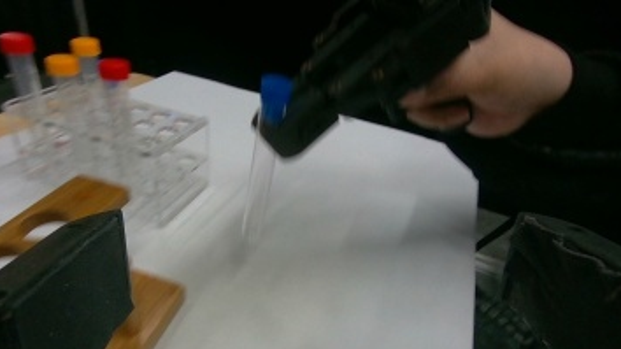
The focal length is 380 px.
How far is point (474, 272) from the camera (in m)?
0.323
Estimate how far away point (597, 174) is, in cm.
26.3
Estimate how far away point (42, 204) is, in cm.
20.1
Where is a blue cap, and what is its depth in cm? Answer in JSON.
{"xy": [274, 83], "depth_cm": 19.8}
